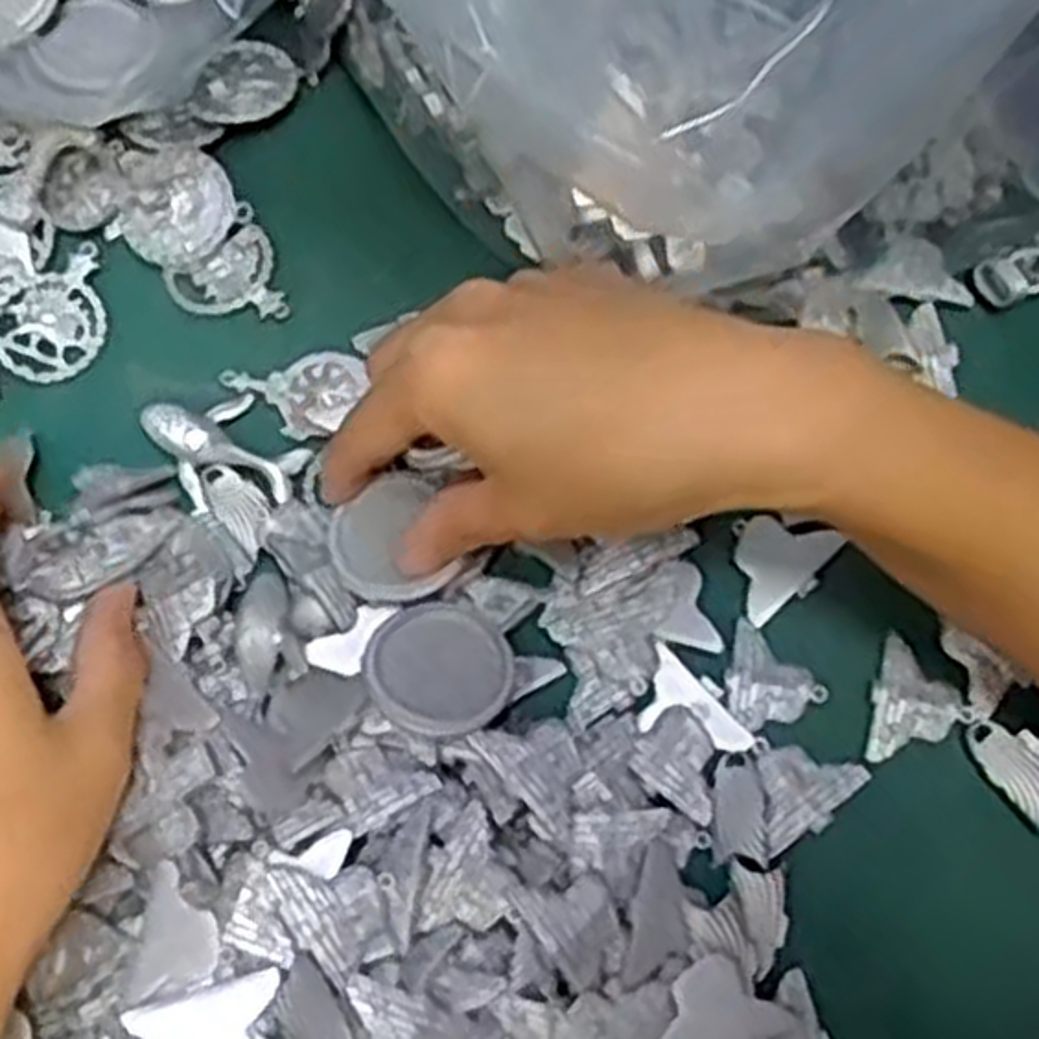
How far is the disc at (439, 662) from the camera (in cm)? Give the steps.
Endpoints: (362, 671), (514, 671)
Physical span: about 4.1 cm
Span in pixels = 514 - 362 = 152 px
Focal length: about 1300 px
Depth = focal length * physical span / span in pixels = 1300 * 4.1 / 152 = 35.1 cm
